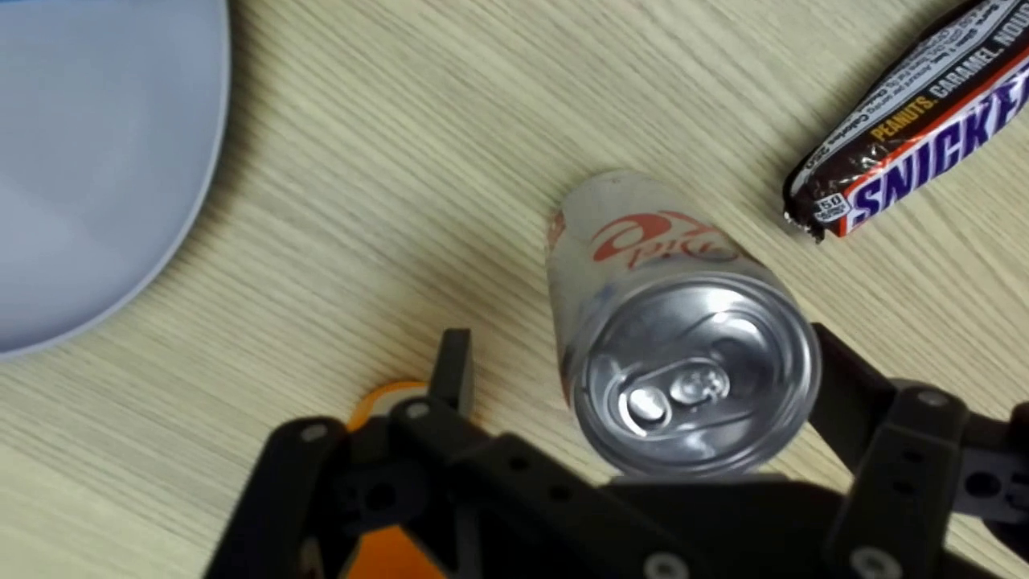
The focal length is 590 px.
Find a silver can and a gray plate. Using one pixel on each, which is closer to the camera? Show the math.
Silver can: pixel (691, 359), depth ~ 12.6 cm
Gray plate: pixel (116, 67), depth ~ 20.2 cm
Depths: 12.6 < 20.2
Closer: silver can
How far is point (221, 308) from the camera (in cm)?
23.8
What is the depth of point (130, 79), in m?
0.203
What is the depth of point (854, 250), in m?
0.226
